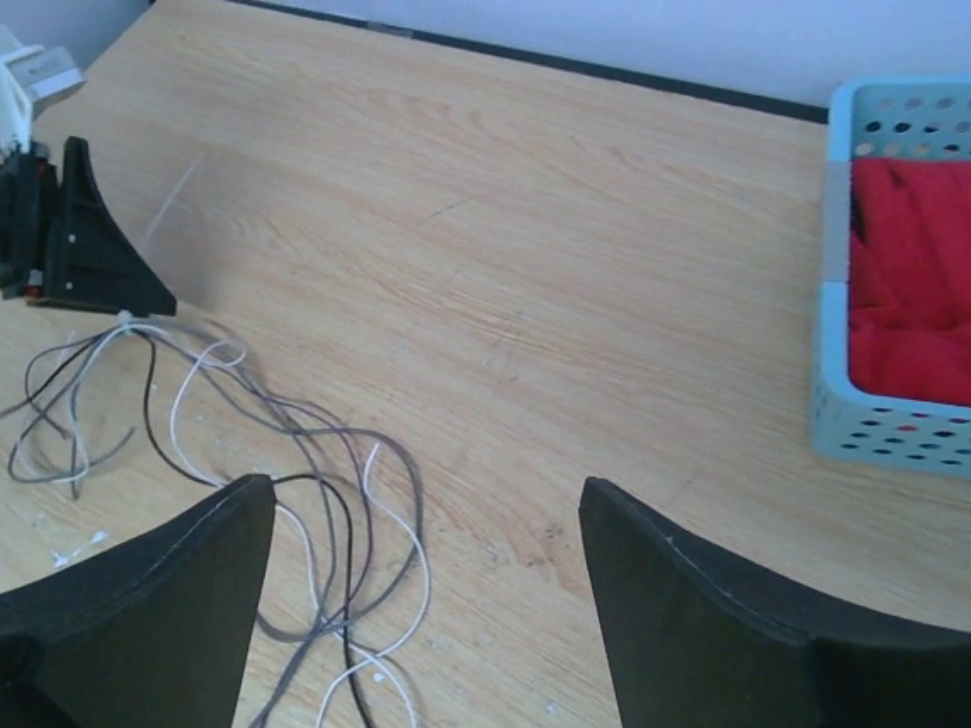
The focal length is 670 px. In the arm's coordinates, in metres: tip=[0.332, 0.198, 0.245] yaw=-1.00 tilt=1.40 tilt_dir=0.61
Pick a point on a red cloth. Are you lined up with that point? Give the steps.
Red cloth: pixel (920, 247)
Spot straight below the gripper: (543, 665)
Offset right in the image ≈ 0.224 m
Offset up in the image ≈ 0.194 m
Image right, in the arm's axes = (cos(yaw), sin(yaw)) = (cos(-1.00), sin(-1.00)) = (0.540, -0.841)
Image up, in the arm's axes = (-sin(yaw), cos(yaw)) = (0.841, 0.540)
Move = offset right · image right + offset up · image up = 0.224 · (0.540, -0.841) + 0.194 · (0.841, 0.540) = (0.284, -0.084) m
Target = tip + move = (0.332, 0.198) + (0.284, -0.084) = (0.616, 0.114) m
Distance to move = √(0.284² + (-0.084)²) = 0.296 m
Lined up (within 0.02 m)? 0.296 ≥ 0.02, so no
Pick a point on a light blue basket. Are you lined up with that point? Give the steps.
Light blue basket: pixel (915, 118)
Spot straight below the gripper: (543, 665)
Offset right in the image ≈ 0.241 m
Offset up in the image ≈ 0.272 m
Image right, in the arm's axes = (cos(yaw), sin(yaw)) = (cos(-1.00), sin(-1.00)) = (0.540, -0.841)
Image up, in the arm's axes = (-sin(yaw), cos(yaw)) = (0.841, 0.540)
Move = offset right · image right + offset up · image up = 0.241 · (0.540, -0.841) + 0.272 · (0.841, 0.540) = (0.359, -0.056) m
Target = tip + move = (0.332, 0.198) + (0.359, -0.056) = (0.691, 0.142) m
Distance to move = √(0.359² + (-0.056)²) = 0.363 m
Lined up (within 0.02 m)? 0.363 ≥ 0.02, so no
